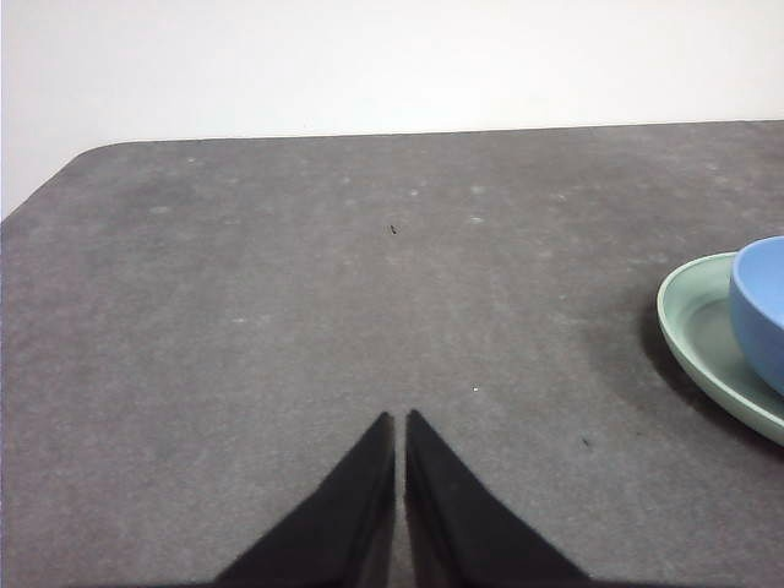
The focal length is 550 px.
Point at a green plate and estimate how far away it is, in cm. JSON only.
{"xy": [692, 306], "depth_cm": 35.2}
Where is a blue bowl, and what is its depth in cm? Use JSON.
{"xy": [757, 266], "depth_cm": 30.9}
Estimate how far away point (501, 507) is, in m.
0.082
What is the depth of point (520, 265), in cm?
42.4
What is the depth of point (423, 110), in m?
0.688
